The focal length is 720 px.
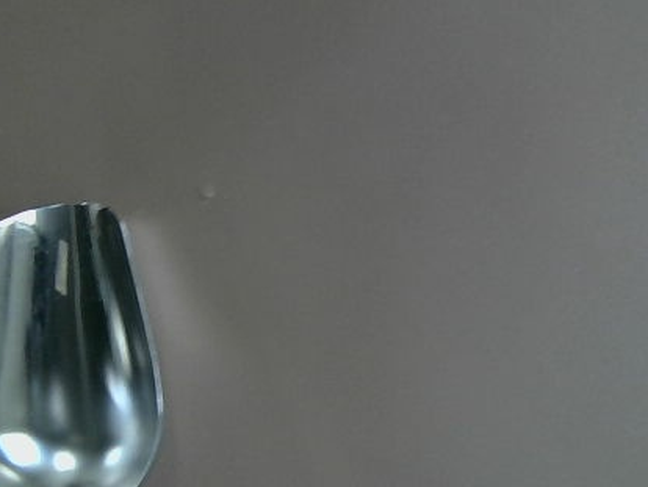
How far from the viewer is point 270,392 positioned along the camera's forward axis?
0.341 meters

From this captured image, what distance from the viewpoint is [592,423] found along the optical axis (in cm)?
32.7

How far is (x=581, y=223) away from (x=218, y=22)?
0.630ft

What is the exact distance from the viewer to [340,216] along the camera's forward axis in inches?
13.38

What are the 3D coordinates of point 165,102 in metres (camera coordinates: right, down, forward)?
(-0.075, -0.067, 0.348)

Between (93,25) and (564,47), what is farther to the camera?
(93,25)

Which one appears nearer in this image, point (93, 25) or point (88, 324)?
point (88, 324)

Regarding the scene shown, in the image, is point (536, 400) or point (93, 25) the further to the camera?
point (93, 25)

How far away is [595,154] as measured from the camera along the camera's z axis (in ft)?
1.077

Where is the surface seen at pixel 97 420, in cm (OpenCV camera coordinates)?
(-10.3, 8.1, 32.6)

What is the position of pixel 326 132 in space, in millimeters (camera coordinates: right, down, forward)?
(1, -52, 341)

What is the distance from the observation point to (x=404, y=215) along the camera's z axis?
33.7 cm

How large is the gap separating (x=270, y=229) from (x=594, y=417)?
0.173 metres

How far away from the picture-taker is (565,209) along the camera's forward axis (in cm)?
33.0

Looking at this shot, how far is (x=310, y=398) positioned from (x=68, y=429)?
0.111 m

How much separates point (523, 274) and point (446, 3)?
12.8cm

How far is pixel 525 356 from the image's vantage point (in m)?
0.330

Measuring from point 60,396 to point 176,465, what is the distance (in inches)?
2.54

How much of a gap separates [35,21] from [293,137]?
0.452ft

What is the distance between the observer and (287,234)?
13.46 inches

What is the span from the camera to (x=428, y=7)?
33.7 centimetres
